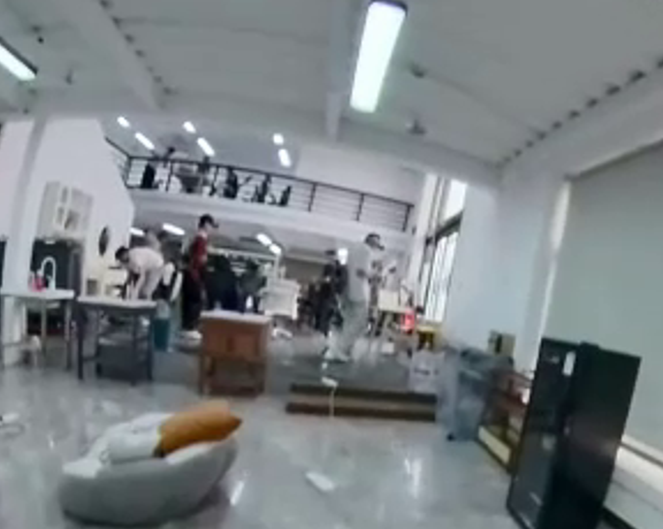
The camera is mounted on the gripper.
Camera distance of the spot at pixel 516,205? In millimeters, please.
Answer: 3290
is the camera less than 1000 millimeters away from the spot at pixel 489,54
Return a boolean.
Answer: false
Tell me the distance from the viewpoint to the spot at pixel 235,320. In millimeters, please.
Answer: 3458
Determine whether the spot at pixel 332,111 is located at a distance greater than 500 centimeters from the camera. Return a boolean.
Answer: false
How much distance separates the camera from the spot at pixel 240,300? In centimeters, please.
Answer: 404.6
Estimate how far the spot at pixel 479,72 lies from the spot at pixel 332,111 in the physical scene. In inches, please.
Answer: 51.9
